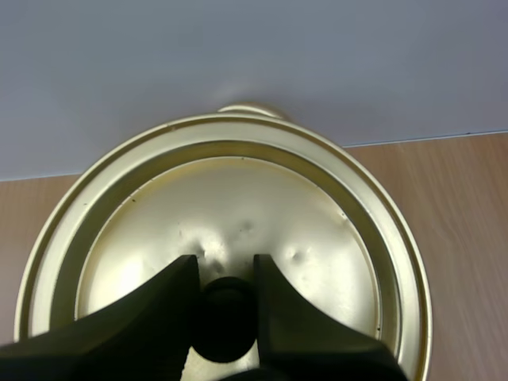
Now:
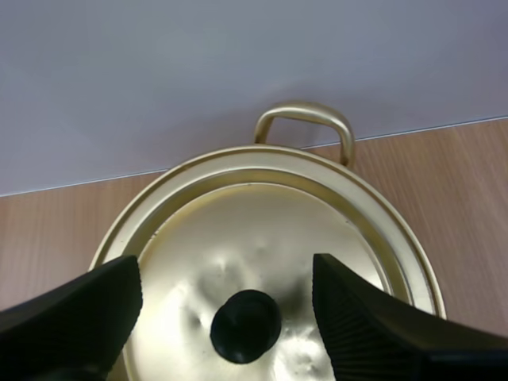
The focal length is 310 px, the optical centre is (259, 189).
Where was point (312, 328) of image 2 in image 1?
hidden
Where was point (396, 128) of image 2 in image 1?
[348, 140]
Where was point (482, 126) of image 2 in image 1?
[423, 143]
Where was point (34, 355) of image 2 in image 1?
on the gripper
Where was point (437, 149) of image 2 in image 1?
[384, 161]
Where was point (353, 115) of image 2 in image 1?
[307, 124]
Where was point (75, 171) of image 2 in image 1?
[41, 162]
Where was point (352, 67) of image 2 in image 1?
[301, 77]
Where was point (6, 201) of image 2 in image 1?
out of view
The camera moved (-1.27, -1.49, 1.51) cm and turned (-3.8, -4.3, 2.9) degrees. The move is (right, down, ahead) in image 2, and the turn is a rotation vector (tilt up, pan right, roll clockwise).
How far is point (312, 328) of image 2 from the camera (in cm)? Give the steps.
Same point in image 1: hidden, so can't triangulate
Estimated depth ≈ 14.1 cm
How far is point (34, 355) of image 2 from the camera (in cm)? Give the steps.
Same point in image 1: it moves with the camera, so can't triangulate
Estimated depth ≈ 6.7 cm
